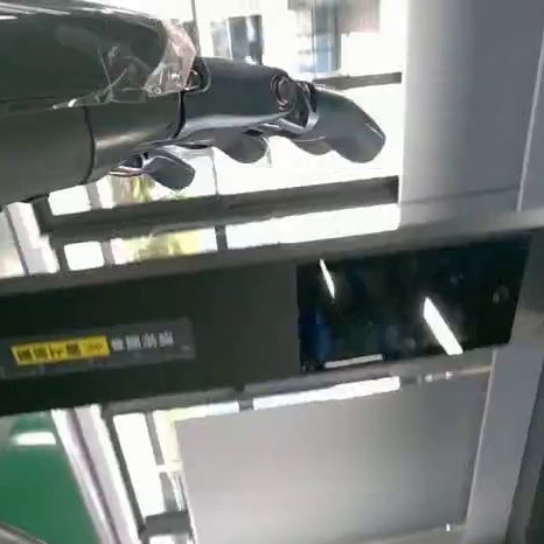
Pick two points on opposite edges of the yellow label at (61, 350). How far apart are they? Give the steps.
Physical size ≈ 9.5 cm
Endpoints: (14, 356), (107, 345)
Size in the image = √((107 - 14)² + (356 - 345)²) = 94 px
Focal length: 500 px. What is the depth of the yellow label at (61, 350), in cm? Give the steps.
Distance = focal length × physical size / size in the image = 500 × 9.5 / 94 = 50.5 cm
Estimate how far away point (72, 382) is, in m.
0.522
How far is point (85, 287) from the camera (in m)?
0.472
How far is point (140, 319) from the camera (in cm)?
49.2
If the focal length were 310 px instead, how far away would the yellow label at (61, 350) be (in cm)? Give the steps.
Distance = focal length × physical size / size in the image = 310 × 9.5 / 94 = 31.3 cm
